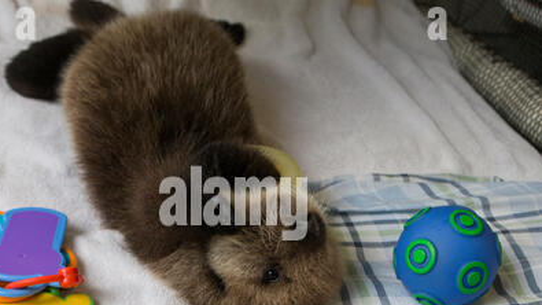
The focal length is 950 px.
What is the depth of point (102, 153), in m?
0.882
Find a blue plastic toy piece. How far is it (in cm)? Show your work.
Location: (446, 256)
Edge pixels: (393, 263), (500, 250)
Apparent size = √((500 − 393)² + (263 − 250)²) = 108 px
Real size ≈ 8.9 cm
Depth = focal length × real size ÷ apparent size = 950 × 8.9 ÷ 108 = 78.3 cm
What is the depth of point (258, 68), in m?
1.155
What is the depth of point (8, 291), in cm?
79.1
